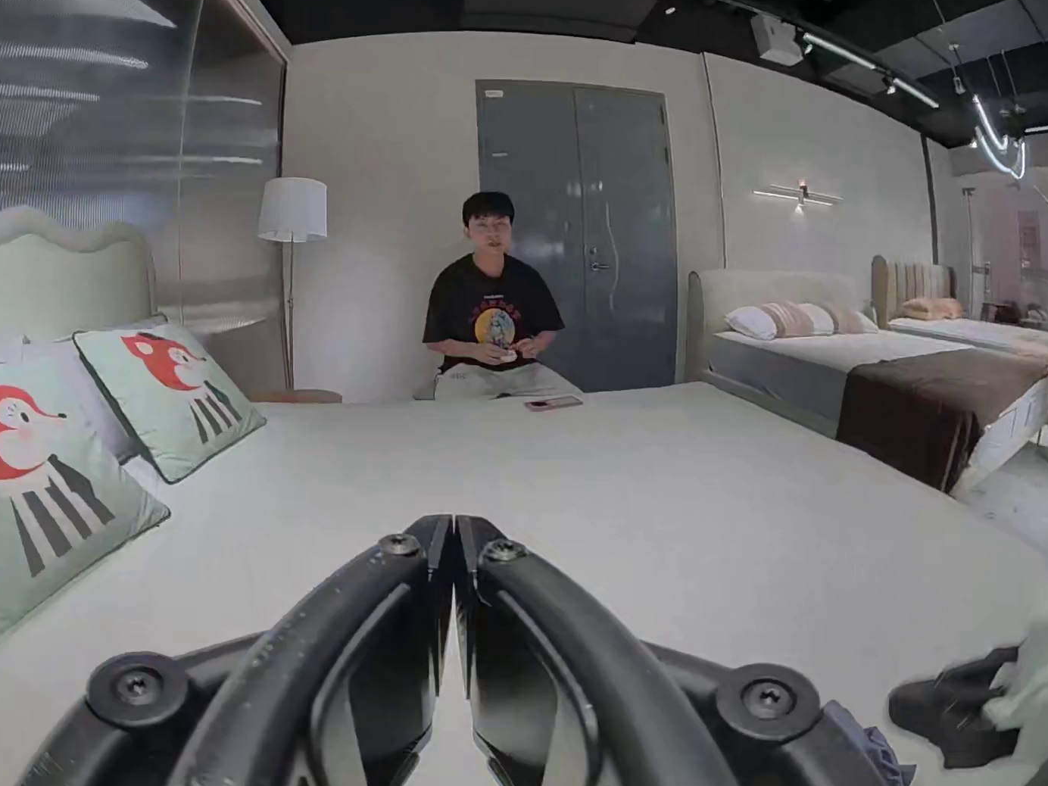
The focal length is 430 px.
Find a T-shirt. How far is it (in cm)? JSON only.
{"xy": [471, 305], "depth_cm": 165.7}
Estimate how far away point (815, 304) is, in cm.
268.0
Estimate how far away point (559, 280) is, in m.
2.883
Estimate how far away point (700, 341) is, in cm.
280.5
